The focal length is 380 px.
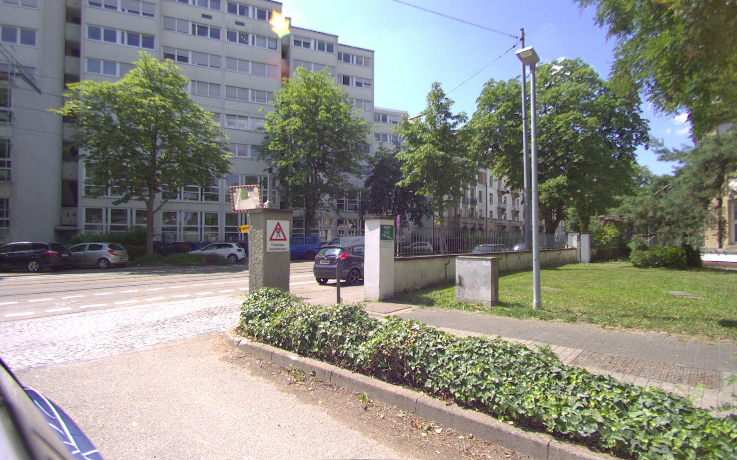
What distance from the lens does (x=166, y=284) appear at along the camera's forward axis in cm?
1377

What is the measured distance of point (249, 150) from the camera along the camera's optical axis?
3843cm

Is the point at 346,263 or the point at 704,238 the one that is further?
the point at 704,238

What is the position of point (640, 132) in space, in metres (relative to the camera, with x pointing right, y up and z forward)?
(21.32, 7.16, 29.37)

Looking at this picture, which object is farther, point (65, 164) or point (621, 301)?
point (65, 164)

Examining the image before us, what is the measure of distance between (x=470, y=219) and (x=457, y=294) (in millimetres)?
59114

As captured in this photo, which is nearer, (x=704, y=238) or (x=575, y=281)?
(x=575, y=281)

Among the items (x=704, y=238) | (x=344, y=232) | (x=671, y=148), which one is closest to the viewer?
(x=704, y=238)

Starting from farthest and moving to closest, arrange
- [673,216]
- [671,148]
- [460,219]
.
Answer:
[460,219] → [671,148] → [673,216]

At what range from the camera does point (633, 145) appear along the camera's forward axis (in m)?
30.2

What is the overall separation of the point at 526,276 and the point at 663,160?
1032 cm

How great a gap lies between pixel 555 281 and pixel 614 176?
2721 centimetres

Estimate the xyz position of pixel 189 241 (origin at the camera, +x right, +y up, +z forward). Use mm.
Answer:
(-16352, -1183, 36134)

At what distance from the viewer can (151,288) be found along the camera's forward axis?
12.8m

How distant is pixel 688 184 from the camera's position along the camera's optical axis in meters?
15.1

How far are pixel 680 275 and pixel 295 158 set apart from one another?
23.9m

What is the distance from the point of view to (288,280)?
259 inches

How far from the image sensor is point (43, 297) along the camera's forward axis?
10.6 metres

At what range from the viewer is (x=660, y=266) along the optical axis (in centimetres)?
1681

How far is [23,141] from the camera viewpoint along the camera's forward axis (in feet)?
82.7

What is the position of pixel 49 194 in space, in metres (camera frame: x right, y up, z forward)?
(-24.14, 2.59, 29.54)

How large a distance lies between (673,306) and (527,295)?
2.50 metres

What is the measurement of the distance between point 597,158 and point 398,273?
2275 centimetres
